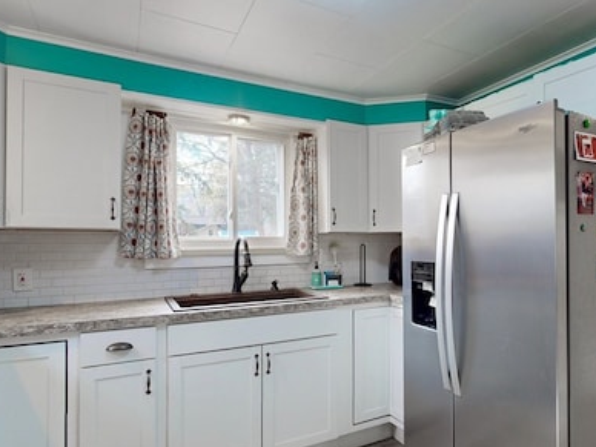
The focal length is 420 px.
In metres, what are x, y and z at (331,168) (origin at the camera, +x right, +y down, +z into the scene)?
(0.26, -0.39, 3.00)

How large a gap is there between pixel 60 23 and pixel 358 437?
2.78 meters

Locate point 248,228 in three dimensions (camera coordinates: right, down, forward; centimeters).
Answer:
(-33, 4, 312)

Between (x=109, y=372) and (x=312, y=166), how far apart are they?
1.81 meters

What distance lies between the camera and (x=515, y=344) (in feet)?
4.67

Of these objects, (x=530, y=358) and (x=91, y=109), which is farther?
(x=91, y=109)

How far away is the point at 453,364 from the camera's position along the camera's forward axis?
1.69 metres

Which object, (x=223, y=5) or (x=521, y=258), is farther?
(x=223, y=5)

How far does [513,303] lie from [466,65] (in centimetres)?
165

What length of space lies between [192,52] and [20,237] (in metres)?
1.37

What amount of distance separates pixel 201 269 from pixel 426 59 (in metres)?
1.93

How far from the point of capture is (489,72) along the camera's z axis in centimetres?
255

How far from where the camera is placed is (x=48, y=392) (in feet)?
6.51

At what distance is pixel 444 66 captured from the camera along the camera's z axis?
2.50 meters

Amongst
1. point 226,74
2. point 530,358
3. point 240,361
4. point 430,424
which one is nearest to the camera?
point 530,358

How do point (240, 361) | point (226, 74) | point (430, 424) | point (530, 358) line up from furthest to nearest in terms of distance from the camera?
point (226, 74), point (240, 361), point (430, 424), point (530, 358)

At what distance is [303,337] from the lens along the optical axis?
2396 mm

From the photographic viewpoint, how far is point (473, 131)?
5.51ft

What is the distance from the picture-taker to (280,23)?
2139mm

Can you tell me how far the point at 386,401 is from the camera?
8.43ft

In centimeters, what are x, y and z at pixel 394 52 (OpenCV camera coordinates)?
(56, -97, 236)

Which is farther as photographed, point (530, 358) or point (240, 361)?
point (240, 361)

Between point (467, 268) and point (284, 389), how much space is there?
1.27 meters
